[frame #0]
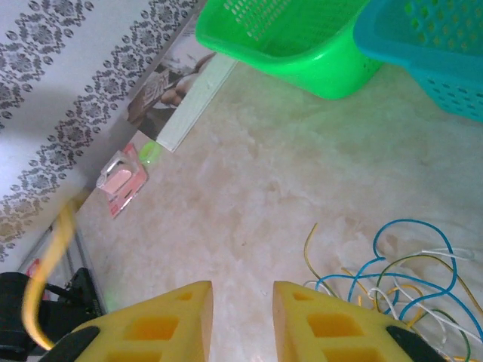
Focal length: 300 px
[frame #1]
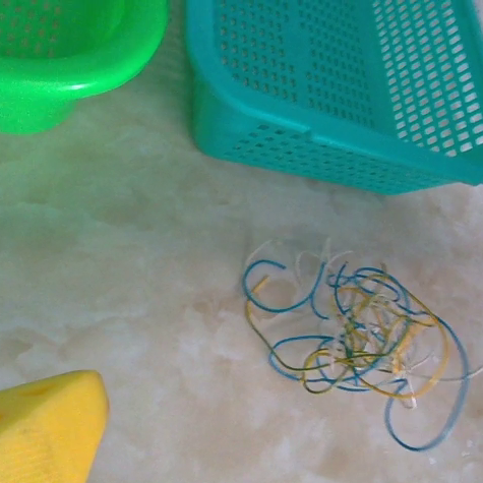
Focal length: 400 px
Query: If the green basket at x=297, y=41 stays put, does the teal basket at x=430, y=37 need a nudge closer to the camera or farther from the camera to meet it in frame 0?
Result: Farther.
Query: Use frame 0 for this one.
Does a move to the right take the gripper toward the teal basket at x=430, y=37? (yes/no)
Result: Yes.
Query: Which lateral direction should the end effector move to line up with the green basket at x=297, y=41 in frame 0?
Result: Right.
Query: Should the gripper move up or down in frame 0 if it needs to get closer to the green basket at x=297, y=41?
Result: Up.
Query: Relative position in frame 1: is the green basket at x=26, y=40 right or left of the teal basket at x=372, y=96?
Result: Left.
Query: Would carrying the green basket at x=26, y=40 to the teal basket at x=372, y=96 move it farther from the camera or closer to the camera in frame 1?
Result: Farther.
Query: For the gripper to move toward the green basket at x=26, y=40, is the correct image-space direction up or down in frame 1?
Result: Up.
